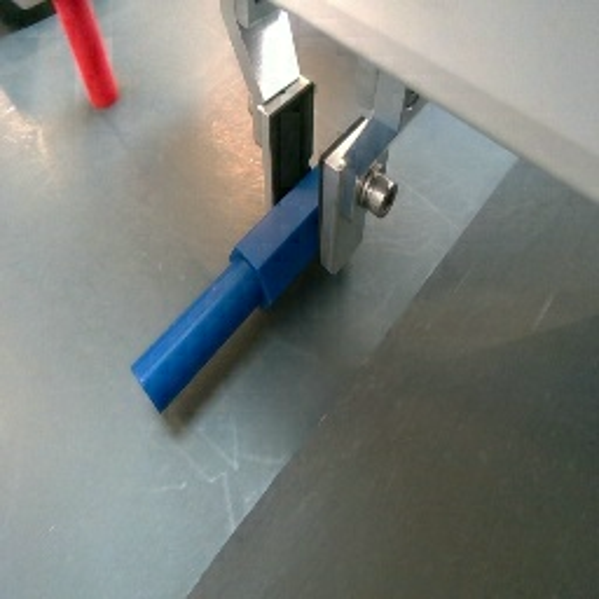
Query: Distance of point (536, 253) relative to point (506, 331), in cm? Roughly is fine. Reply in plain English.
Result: About 3 cm, straight-line.
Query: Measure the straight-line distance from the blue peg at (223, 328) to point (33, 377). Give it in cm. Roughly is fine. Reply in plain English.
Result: Just about 7 cm.
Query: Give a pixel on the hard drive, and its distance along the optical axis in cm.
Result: I don't see a hard drive.
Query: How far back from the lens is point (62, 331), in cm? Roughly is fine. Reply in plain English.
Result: 14 cm from the camera.
